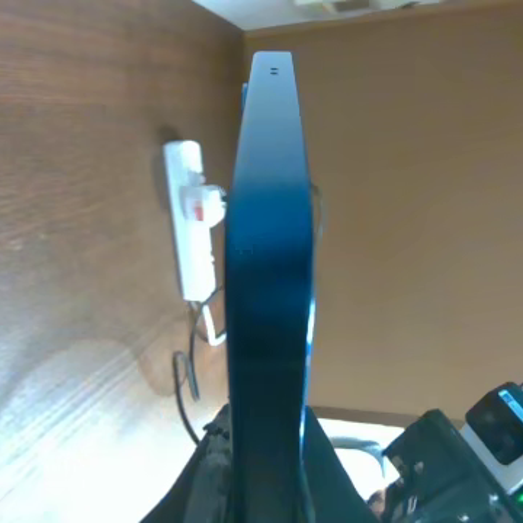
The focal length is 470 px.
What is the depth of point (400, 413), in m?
1.001
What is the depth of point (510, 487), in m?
0.335
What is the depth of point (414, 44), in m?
0.845
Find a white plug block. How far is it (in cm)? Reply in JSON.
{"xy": [186, 186], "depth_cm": 58.7}
